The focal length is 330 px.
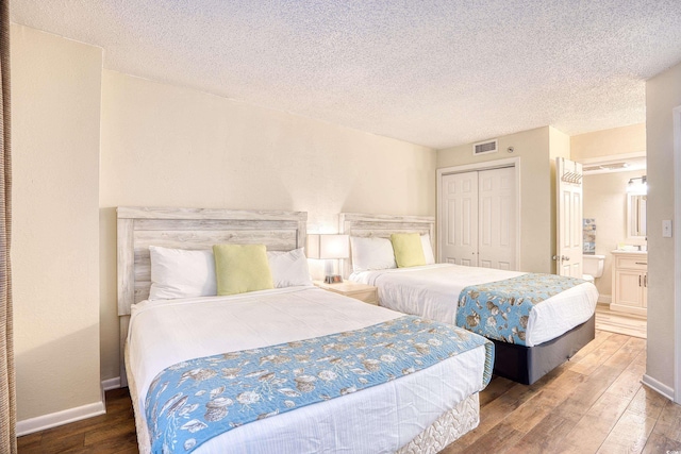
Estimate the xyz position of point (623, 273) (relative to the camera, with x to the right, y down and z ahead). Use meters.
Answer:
(3.98, 0.66, 4.67)

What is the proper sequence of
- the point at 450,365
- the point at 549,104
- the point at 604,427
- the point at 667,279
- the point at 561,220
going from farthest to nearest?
the point at 561,220 > the point at 549,104 > the point at 667,279 > the point at 604,427 > the point at 450,365

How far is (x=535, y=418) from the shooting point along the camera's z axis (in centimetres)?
212

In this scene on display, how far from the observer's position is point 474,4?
5.82ft

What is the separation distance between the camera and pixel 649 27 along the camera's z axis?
1981 millimetres

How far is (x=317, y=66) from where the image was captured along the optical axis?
2.47 meters

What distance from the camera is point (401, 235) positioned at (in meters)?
4.19

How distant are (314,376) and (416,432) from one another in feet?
1.70

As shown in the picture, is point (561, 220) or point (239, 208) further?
point (561, 220)

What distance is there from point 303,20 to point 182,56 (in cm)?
99

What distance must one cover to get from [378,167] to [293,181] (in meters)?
1.33

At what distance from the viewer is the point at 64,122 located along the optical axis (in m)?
2.11

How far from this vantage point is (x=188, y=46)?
86.8 inches

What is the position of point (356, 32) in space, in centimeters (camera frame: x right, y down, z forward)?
(10, -119, 203)

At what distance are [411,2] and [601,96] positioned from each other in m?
2.38

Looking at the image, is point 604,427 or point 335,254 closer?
point 604,427

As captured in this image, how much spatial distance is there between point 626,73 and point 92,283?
13.8ft

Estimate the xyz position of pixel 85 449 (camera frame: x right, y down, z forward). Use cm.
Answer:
(-141, 123, 183)

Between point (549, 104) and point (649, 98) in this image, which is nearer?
point (649, 98)

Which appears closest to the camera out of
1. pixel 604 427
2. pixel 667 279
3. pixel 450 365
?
pixel 450 365

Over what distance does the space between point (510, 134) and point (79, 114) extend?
4.46 m

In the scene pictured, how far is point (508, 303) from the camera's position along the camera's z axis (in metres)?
2.47

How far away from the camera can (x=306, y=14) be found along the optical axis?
187cm
